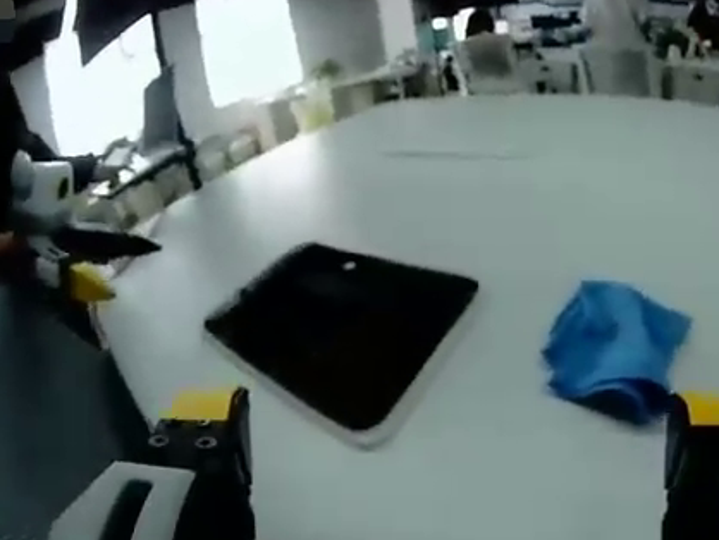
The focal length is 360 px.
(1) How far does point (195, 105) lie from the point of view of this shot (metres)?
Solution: 4.160m
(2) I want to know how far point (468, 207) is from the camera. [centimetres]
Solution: 40.8cm
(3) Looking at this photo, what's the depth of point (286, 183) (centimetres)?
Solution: 68.0cm
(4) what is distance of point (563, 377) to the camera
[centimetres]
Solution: 18.2cm
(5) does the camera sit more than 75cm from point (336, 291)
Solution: no
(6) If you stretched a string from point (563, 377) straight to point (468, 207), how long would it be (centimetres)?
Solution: 26.6cm
